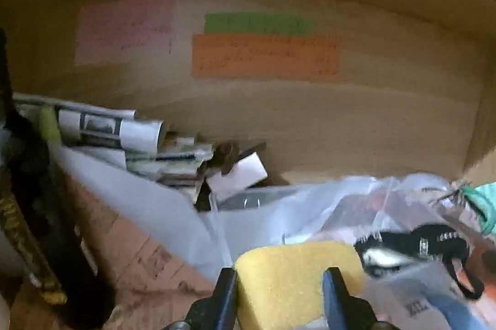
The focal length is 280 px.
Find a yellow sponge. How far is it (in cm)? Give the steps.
Pixel: (280, 280)
Edge pixels: (296, 244), (304, 324)
Size in pixels = sqrt((304 - 296)**2 + (324 - 244)**2) = 80 px
Actual size ~ 3.4 cm
Depth = focal length * actual size / size in pixels = 280 * 3.4 / 80 = 11.9 cm
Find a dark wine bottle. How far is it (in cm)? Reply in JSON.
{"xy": [44, 206], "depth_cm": 16.8}
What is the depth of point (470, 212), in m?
0.47
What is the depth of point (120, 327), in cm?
22.0
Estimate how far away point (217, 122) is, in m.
0.37
